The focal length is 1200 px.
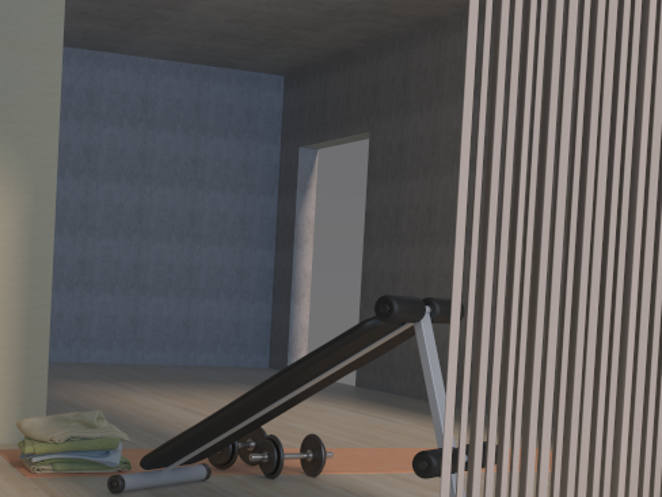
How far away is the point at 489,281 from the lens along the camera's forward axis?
7.09 ft

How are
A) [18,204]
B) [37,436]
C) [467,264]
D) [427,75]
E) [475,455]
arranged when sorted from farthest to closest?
[427,75] > [467,264] > [18,204] > [37,436] > [475,455]

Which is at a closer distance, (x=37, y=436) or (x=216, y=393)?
(x=37, y=436)

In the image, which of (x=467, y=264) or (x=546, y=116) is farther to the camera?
(x=467, y=264)

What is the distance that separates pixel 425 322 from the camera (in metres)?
3.76

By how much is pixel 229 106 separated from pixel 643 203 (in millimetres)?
9158

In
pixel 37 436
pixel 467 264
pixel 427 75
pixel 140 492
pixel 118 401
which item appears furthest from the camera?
pixel 427 75

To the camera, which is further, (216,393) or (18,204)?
(216,393)

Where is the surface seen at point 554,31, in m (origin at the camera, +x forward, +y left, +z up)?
(2.23, -0.40, 0.39)

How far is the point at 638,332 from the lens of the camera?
2319 mm

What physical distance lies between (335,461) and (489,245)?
3.27 metres

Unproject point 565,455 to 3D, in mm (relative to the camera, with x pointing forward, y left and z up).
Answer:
(2266, -444, -392)

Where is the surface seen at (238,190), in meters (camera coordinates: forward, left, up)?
(11.33, 0.87, 0.54)

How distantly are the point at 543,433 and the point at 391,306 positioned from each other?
1403 mm

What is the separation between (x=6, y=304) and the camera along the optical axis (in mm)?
5265

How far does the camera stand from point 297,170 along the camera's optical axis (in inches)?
437

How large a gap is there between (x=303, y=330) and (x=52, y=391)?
366 centimetres

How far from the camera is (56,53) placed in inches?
212

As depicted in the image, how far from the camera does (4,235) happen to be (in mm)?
5266

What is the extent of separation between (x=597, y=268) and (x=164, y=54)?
352 inches

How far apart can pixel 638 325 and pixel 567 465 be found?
31cm

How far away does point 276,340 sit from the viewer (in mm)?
11314

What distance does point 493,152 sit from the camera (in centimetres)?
217
